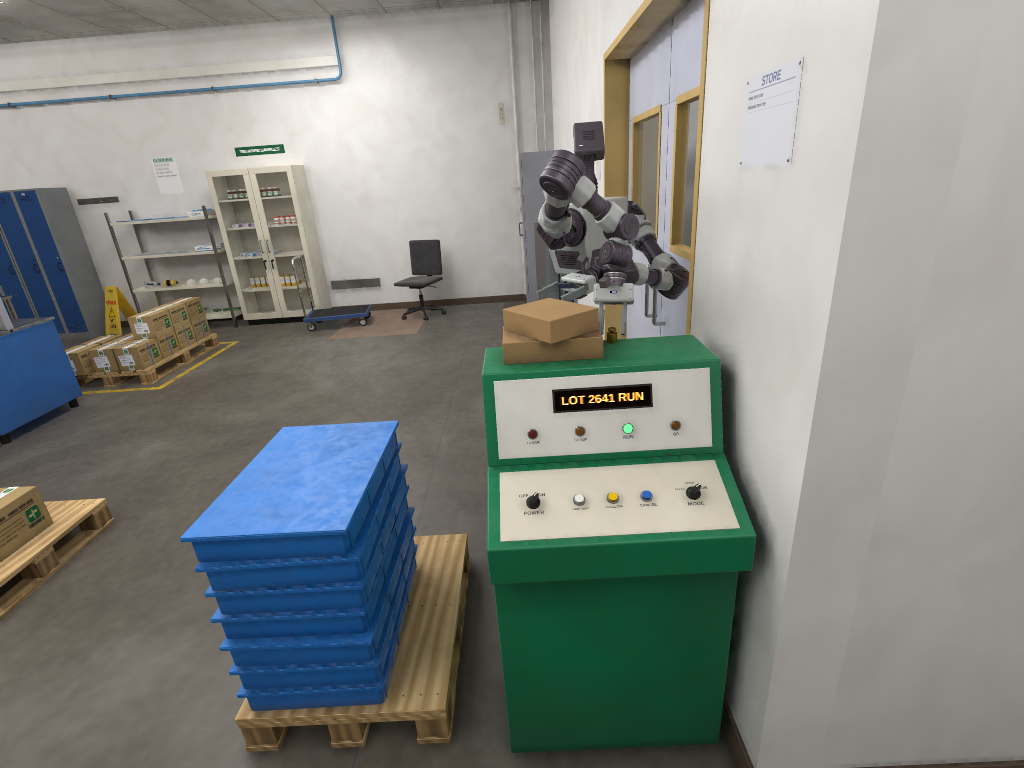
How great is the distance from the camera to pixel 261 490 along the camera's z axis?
4.892 ft

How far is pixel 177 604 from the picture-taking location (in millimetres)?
2171

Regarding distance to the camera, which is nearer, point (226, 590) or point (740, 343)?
point (740, 343)

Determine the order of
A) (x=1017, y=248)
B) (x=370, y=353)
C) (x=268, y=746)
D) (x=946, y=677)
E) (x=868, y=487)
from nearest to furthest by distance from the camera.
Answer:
(x=1017, y=248), (x=868, y=487), (x=946, y=677), (x=268, y=746), (x=370, y=353)

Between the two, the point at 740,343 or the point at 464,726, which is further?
the point at 464,726

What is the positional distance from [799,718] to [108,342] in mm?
5942

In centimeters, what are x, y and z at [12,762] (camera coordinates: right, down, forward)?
(-152.6, 115.7, 159.5)

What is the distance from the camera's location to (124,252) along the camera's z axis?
6759 millimetres

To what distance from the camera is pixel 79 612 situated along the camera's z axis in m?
2.17

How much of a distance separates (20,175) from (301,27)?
157.11 inches

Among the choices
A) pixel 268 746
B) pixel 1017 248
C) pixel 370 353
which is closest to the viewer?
pixel 1017 248

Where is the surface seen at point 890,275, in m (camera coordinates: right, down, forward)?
(0.636, -0.182, 0.877)

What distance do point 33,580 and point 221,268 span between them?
15.974 ft

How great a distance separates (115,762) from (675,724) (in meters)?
1.67

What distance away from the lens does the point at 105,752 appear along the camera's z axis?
1.60 meters

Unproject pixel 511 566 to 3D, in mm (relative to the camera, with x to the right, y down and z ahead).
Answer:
(-1, 416, 1190)

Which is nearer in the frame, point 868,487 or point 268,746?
point 868,487

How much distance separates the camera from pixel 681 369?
51.30 inches

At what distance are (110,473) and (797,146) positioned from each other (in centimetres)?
394.8

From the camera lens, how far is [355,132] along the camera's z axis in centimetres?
624.1

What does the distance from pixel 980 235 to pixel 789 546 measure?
65.8 centimetres

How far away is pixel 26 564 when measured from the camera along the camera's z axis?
89.63 inches

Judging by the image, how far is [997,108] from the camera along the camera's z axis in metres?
0.79
